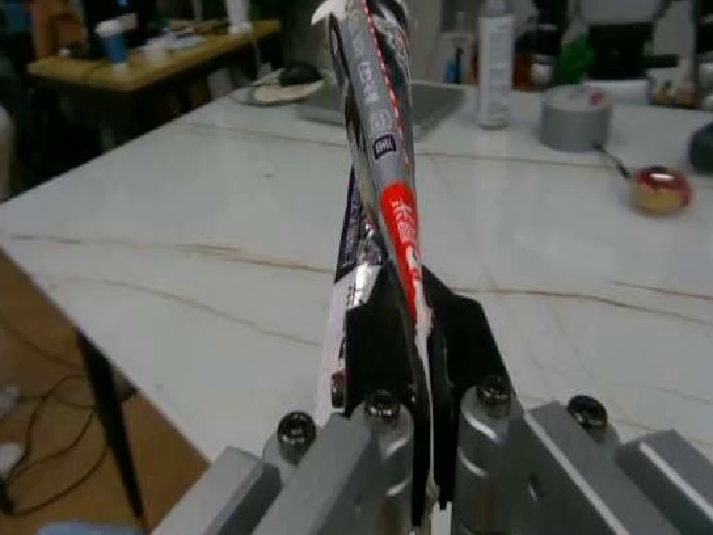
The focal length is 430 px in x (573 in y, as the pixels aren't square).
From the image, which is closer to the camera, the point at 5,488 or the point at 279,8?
the point at 5,488

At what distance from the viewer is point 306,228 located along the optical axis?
0.591 m

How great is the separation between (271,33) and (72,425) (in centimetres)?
147.8

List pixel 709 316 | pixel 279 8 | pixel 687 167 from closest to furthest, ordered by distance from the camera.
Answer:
pixel 709 316
pixel 687 167
pixel 279 8

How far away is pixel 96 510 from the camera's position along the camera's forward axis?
4.116 feet

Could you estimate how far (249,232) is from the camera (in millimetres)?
604

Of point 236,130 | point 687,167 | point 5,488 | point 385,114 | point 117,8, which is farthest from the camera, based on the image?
point 117,8

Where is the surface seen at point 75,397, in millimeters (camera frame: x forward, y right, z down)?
(1598, -1072, 373)

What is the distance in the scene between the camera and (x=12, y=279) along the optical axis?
7.309ft

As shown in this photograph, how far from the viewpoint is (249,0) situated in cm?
267.1

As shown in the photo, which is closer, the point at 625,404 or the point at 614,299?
the point at 625,404

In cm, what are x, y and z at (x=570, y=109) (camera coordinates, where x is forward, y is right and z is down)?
(63.1, 32.0, -17.6)

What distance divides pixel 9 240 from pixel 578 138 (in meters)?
0.911

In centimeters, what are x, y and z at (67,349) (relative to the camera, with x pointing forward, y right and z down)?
(180.6, -124.2, 26.4)

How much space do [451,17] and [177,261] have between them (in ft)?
5.795

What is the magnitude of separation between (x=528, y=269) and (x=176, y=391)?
380mm

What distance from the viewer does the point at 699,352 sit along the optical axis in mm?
356

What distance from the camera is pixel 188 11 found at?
8.398 feet

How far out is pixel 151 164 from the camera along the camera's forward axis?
0.848 m

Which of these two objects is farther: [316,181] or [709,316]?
[316,181]

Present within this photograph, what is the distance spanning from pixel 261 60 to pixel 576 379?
1.909 metres

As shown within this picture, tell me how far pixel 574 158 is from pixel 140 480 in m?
1.357

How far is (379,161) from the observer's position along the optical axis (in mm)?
152
